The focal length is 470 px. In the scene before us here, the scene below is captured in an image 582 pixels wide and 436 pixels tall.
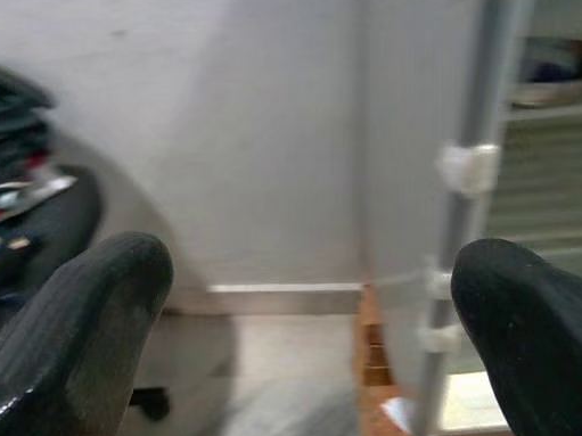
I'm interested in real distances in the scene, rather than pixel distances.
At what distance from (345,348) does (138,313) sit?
971 mm

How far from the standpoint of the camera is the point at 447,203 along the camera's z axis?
0.39 m

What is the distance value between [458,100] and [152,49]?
605 mm

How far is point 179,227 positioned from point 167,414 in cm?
38.3

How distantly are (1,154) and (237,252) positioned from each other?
1.597 ft

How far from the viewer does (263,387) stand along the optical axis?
950mm

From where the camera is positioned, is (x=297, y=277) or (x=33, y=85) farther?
(x=297, y=277)

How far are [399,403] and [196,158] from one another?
1.831 feet

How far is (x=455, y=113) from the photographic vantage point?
35.6 centimetres

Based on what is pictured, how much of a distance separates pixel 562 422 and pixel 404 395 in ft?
2.04

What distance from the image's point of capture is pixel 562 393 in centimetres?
6.6

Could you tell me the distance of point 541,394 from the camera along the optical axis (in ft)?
0.23

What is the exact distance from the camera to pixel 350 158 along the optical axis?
87.8cm

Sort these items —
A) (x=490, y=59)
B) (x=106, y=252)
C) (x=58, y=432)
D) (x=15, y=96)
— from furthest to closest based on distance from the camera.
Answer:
(x=15, y=96) → (x=490, y=59) → (x=106, y=252) → (x=58, y=432)

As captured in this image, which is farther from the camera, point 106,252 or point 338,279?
point 338,279

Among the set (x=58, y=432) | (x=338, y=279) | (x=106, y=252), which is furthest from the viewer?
(x=338, y=279)

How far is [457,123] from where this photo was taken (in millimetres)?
352

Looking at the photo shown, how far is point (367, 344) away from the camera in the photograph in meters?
0.86

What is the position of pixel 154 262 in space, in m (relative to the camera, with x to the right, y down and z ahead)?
(-0.028, 0.009, 0.094)

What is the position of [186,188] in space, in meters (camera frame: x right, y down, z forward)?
(-0.211, -0.058, 0.926)

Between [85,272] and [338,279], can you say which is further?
[338,279]

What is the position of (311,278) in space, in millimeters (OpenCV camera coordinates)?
(44, 136, 1036)

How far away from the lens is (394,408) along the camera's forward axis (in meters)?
0.68
